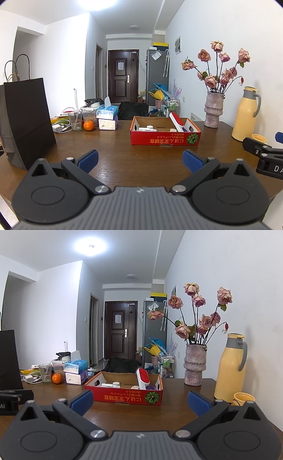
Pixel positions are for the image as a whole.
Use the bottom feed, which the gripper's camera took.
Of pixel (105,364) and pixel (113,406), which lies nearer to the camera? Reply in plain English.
Pixel (113,406) is closest.
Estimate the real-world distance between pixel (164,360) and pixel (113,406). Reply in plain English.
About 1.77 metres, straight-line.
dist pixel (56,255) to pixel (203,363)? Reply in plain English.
Close to 3.33 metres.
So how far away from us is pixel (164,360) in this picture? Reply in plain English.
Roughly 2.24 metres.
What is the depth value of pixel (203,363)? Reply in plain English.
Roughly 0.76 metres.
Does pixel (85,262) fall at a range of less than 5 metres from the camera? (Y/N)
Y.
